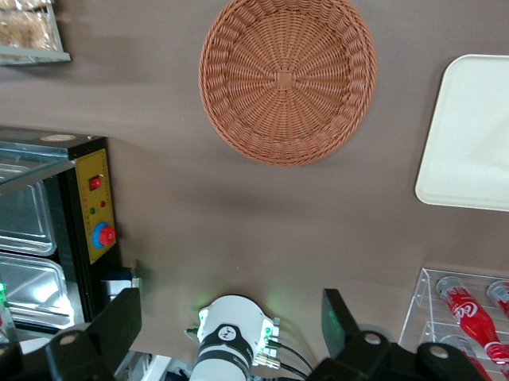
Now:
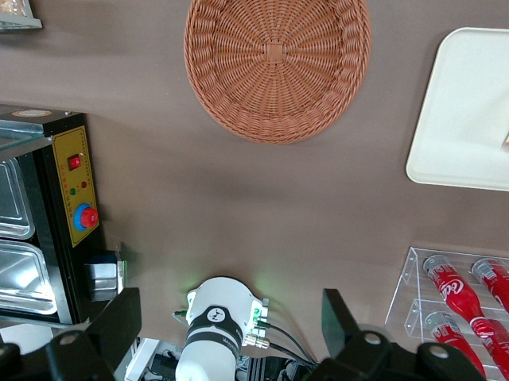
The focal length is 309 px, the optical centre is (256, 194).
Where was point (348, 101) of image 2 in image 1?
[356, 125]
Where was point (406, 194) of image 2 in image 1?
[415, 215]
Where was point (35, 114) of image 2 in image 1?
[61, 139]
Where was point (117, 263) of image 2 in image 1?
[132, 279]
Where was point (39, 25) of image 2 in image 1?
[68, 58]
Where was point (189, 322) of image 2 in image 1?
[201, 340]
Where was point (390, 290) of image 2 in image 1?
[403, 312]
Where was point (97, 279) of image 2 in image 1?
[112, 295]
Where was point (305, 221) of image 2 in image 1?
[316, 241]
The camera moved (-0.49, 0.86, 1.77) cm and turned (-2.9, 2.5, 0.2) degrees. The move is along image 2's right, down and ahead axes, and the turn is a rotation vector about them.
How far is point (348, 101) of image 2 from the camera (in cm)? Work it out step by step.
Same point in image 1: (356, 125)
Lens distortion: small
With the camera's turn undone = (356, 125) rotated by (2.9, -2.5, -0.2) degrees = (342, 109)
Disparity in y = 109 - 101 = 8 px, too small to triangulate
Depth ≈ 49.9 cm
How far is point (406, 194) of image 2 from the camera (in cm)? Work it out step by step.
Same point in image 1: (415, 215)
Lens distortion: small
With the camera's turn undone = (415, 215) rotated by (2.9, -2.5, -0.2) degrees = (398, 199)
Disparity in x = 398 - 406 = -8 px, too small to triangulate
Depth ≈ 61.5 cm
